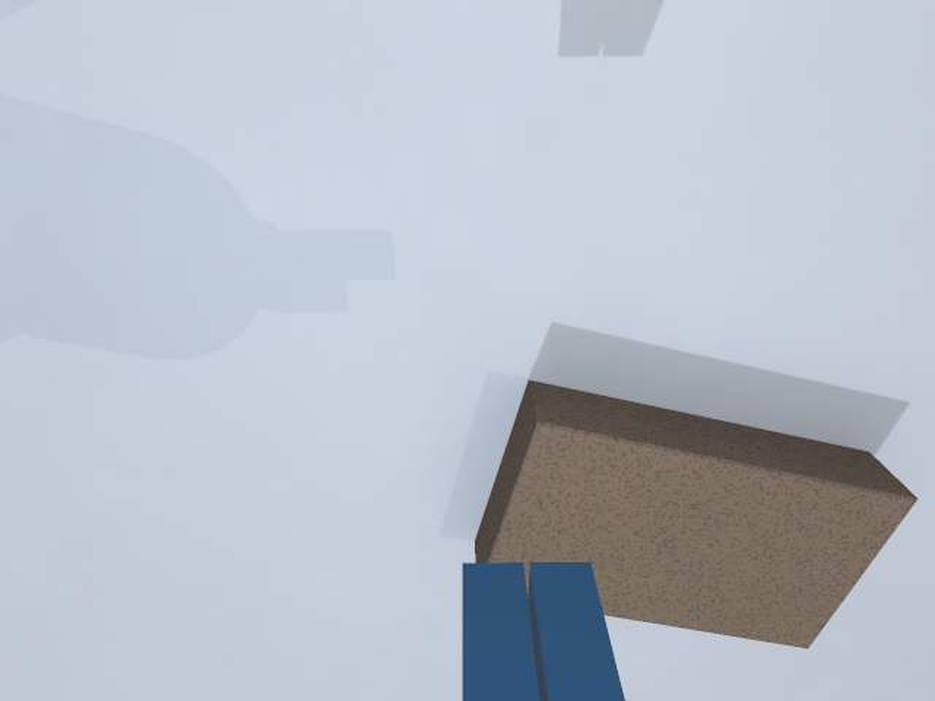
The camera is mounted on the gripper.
Of pixel 406,304 and pixel 891,132, the one with less distance to the fingertips is pixel 406,304.
From the end effector fingertips to the box at 690,514 it is 115 mm.
Pixel 701,424 lies at roughly 206 mm from the camera.
For alignment with pixel 701,424, the direction of travel is right.
